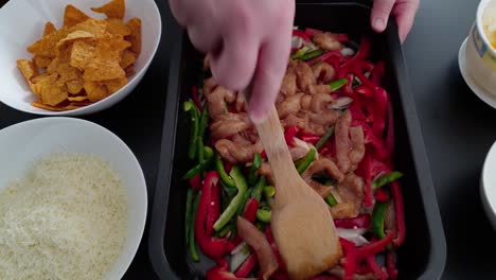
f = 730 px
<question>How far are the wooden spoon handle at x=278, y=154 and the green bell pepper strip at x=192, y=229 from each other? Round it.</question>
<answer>It comes to 14 centimetres.</answer>
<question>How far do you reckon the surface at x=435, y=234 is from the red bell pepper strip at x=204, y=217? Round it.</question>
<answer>roughly 23 centimetres</answer>
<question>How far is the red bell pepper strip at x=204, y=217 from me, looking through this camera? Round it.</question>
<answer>Roughly 73 centimetres.</answer>
